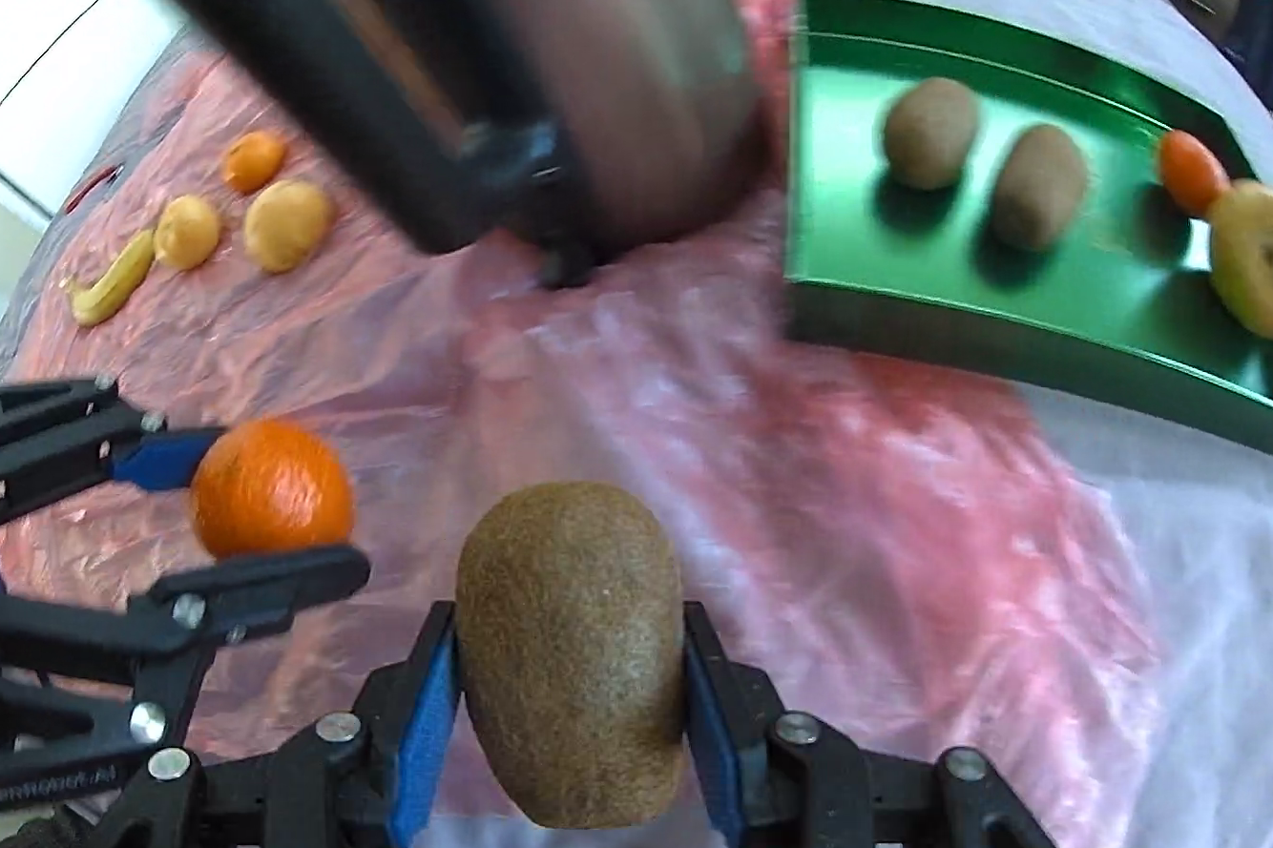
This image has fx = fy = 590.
Question: Give me the width of the kiwi at (572, 653), please. A rough figure will do.
Answer: Just about 40 millimeters.

Question: Distance from camera: which is greater, the kiwi at (572, 653) or the black handle at (448, 61)?
Answer: The black handle, it's more distant.

